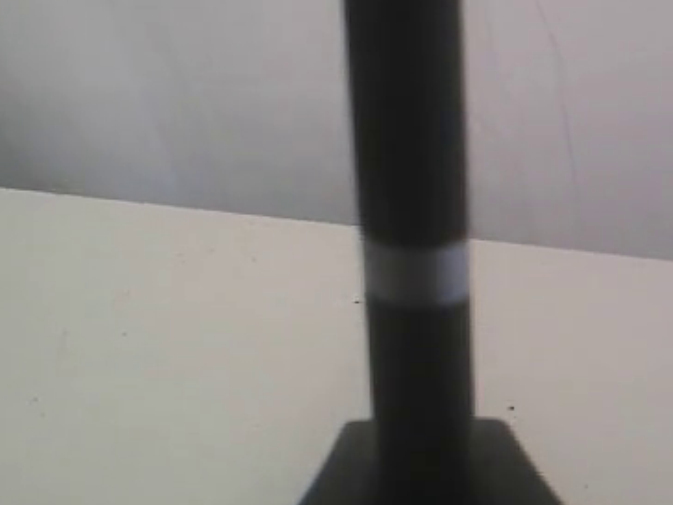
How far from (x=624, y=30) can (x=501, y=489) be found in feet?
1.602

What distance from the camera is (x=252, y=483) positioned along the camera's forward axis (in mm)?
436

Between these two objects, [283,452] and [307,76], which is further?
[307,76]

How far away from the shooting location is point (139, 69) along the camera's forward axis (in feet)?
2.484

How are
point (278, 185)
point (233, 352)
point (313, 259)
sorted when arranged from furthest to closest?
point (278, 185) → point (313, 259) → point (233, 352)

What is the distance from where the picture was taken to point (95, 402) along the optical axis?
51.7cm

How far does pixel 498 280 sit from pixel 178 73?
1.110ft

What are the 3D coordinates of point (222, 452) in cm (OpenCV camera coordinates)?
(-5.6, 9.9, 45.9)

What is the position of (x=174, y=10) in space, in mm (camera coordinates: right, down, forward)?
(-121, -183, 703)

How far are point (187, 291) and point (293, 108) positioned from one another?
181 millimetres

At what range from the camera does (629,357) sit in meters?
0.456

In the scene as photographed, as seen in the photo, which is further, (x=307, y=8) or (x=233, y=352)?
(x=307, y=8)

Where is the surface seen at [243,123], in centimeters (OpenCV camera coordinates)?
(-7.4, -10.3, 73.5)

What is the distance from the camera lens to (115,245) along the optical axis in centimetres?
67.3

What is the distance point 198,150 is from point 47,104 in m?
0.162

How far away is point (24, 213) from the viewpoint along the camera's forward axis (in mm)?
751

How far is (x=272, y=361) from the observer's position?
0.514 m

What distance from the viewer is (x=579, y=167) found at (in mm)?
602

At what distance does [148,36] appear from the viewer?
0.732m

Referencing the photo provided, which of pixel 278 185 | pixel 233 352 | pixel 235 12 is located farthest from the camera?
pixel 278 185

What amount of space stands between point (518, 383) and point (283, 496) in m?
0.129

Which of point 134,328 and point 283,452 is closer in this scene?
point 283,452

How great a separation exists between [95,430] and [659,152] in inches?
14.71
